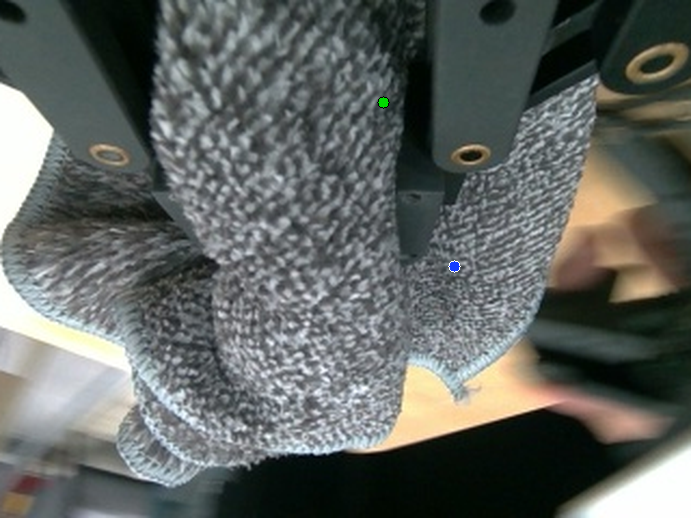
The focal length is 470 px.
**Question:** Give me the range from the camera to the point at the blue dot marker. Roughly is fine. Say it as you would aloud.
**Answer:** four inches

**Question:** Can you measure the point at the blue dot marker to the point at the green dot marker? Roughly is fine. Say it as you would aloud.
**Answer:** two inches

